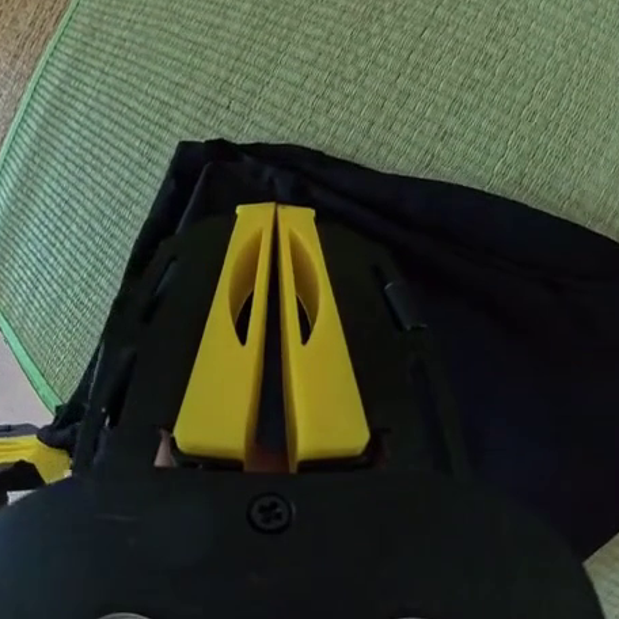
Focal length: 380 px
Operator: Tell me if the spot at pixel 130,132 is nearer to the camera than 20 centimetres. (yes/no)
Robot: no
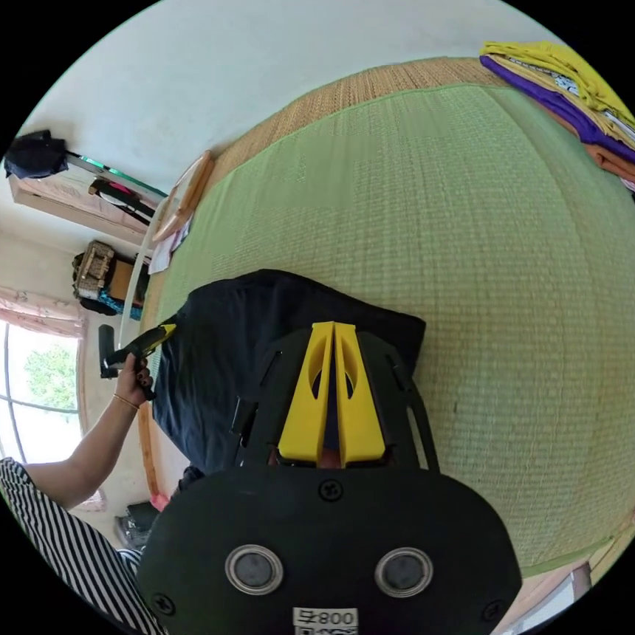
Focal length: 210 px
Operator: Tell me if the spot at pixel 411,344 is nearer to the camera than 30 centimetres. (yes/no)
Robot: yes
